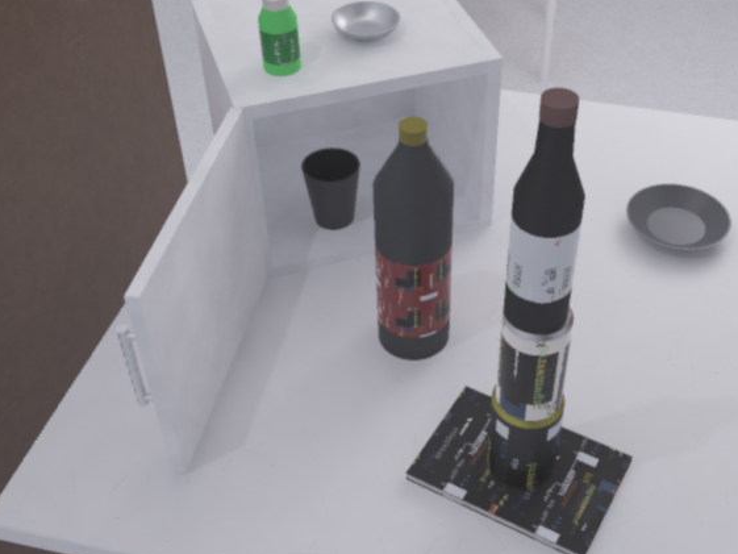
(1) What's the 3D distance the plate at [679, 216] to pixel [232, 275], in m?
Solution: 0.6 metres.
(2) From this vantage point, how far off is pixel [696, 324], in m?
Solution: 1.2 metres.
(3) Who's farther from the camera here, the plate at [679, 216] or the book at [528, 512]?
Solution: The plate.
